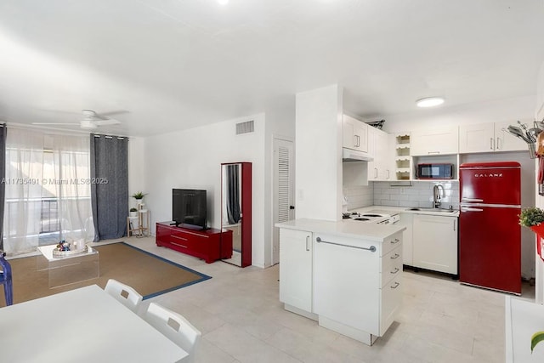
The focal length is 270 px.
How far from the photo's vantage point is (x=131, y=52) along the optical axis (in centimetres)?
221

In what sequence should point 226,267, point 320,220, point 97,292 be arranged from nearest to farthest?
point 97,292
point 320,220
point 226,267

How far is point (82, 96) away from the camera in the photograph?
339 centimetres

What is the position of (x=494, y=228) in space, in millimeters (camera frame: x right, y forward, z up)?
(2735, 3291, -575)

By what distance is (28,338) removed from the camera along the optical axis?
1129 millimetres

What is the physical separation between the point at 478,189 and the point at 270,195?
2.78 metres

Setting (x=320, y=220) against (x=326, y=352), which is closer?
(x=326, y=352)

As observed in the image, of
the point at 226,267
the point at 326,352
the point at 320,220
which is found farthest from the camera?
the point at 226,267

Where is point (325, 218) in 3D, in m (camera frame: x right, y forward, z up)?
(0.61, 3.01, -0.42)

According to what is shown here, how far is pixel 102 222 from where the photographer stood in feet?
19.7

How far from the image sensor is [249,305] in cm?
296

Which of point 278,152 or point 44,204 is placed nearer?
point 278,152

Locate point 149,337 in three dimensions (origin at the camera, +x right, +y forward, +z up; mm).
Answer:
(-519, 1131, -658)

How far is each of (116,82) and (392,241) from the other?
322cm

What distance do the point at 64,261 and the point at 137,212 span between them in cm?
283

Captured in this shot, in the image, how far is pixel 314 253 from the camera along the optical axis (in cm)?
259

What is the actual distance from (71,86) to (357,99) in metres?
3.43

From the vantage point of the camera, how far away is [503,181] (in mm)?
3230

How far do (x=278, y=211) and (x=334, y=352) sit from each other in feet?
7.95

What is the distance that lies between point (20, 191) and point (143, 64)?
14.7 feet

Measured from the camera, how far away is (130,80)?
2852 millimetres

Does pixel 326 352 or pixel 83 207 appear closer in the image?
pixel 326 352

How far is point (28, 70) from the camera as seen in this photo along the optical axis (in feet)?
8.42
